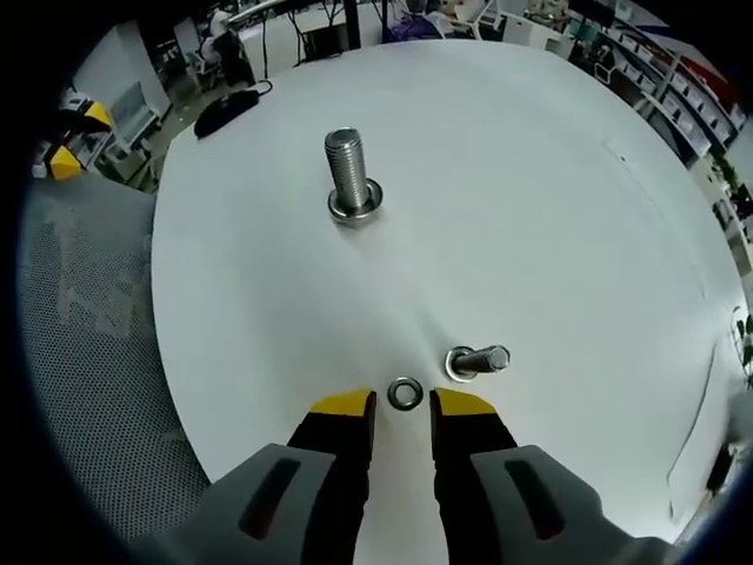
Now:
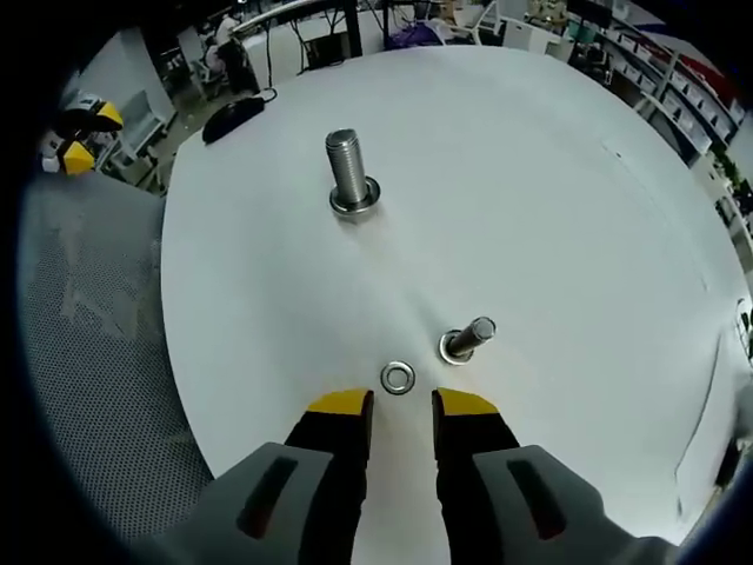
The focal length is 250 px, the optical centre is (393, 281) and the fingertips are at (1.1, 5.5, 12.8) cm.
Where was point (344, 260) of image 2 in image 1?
[343, 267]
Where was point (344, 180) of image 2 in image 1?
[344, 184]
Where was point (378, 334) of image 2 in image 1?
[381, 348]
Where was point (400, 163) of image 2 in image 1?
[402, 162]
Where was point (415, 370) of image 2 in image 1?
[422, 384]
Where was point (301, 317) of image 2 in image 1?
[299, 327]
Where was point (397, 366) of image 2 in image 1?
[405, 382]
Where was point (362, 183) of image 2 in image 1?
[364, 186]
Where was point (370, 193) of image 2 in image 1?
[371, 198]
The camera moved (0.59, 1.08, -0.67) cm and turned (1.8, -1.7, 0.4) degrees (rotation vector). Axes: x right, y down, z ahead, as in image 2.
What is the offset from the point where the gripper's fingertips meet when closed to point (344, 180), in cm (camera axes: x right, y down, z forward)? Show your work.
Match in image 1: (344, 184)
Lens distortion: small
With the camera's turn undone = (344, 184) rotated by (-1.8, 1.7, -0.4) degrees = (352, 194)
Disparity in y = 194 − 180 = 14 px
Pixels from centre = 194 − 281 = -87 px
Depth = (focal length × move down − pixels from centre × move ahead) ÷ disparity = (250 × 1.08 − (-87) × (-0.67)) ÷ 14 = (270 − 58.29) ÷ 14 = 211.71 ÷ 14 = 15.1 cm
Right of the camera ≈ -3.2 cm
Down from the camera ≈ -6.6 cm
Offset = (right, down, depth) − fingertips = (-3.2, -6.6, 15.1) − (1.1, 5.5, 12.8) = (-4.3, -12.1, 2.3) cm
Between the fingers? no
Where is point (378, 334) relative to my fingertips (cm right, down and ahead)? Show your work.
Match in image 1: (381, 348)
Lens distortion: small
With the camera's turn undone = (381, 348) rotated by (-1.8, 1.7, -0.4) degrees = (389, 356)
Disparity in y = 356 − 334 = 22 px
Pixels from centre = 356 − 281 = 75 px
Depth = (focal length × move down − pixels from centre × move ahead) ÷ disparity = (250 × 1.08 − 75 × (-0.67)) ÷ 22 = (270 − (-50.25)) ÷ 22 = 320.25 ÷ 22 = 14.6 cm
Right of the camera = (x − centre x) × depth ÷ focal length = (378 − 393) × 14.6 ÷ 250 = -0.9 cm
Down from the camera = (y − centre y) × depth ÷ focal length = (334 − 281) × 14.6 ÷ 250 = 3.1 cm
Offset = (right, down, depth) − fingertips = (-0.9, 3.1, 14.6) − (1.1, 5.5, 12.8) = (-2.0, -2.4, 1.8) cm
Between the fingers? no
